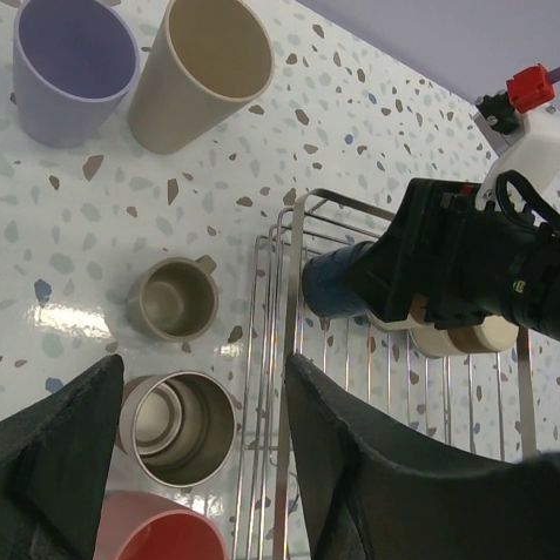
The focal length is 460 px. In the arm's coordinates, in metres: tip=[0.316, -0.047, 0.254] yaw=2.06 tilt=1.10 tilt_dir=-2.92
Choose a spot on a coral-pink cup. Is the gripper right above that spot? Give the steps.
Coral-pink cup: pixel (146, 519)
Going straight down, the gripper lands at: (70, 369)
Gap right in the image ~ 0.030 m
Gap up in the image ~ -0.088 m
Image right, in the arm's axes = (cos(yaw), sin(yaw)) = (cos(2.06), sin(2.06)) = (-0.470, 0.883)
Image up, in the arm's axes = (-sin(yaw), cos(yaw)) = (-0.883, -0.470)
Move = gap right * image right + gap up * image up = 0.030 * (-0.470, 0.883) + (-0.088) * (-0.883, -0.470) = (0.064, 0.068) m
New position = tip + move = (0.316, -0.047) + (0.064, 0.068) = (0.380, 0.021) m
Length of the move = sqrt(0.064**2 + 0.068**2) = 0.093 m
Lined up (within 0.02 m)? 0.093 >= 0.02, so no
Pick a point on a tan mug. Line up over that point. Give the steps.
Tan mug: pixel (211, 63)
Going straight down, the gripper lands at: (70, 369)
Gap right in the image ~ 0.081 m
Gap up in the image ~ 0.246 m
Image right, in the arm's axes = (cos(yaw), sin(yaw)) = (cos(2.06), sin(2.06)) = (-0.470, 0.883)
Image up, in the arm's axes = (-sin(yaw), cos(yaw)) = (-0.883, -0.470)
Move = gap right * image right + gap up * image up = 0.081 * (-0.470, 0.883) + 0.246 * (-0.883, -0.470) = (-0.255, -0.044) m
New position = tip + move = (0.316, -0.047) + (-0.255, -0.044) = (0.061, -0.091) m
Length of the move = sqrt((-0.255)**2 + (-0.044)**2) = 0.259 m
Already lined up (within 0.02 m)? 0.259 >= 0.02, so no
